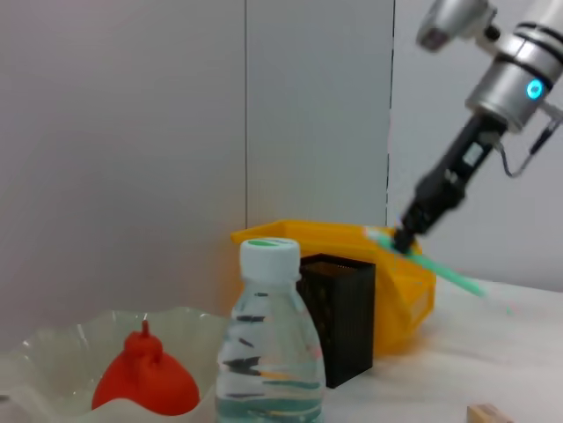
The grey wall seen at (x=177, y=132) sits 601mm from the camera.
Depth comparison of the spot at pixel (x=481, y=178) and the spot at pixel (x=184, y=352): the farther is the spot at pixel (x=481, y=178).
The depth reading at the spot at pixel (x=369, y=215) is 982mm.
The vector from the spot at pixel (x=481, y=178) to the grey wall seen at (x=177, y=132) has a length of 566mm.
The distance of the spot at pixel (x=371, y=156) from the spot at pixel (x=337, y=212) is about 142mm.
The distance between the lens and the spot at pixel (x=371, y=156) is 962mm.
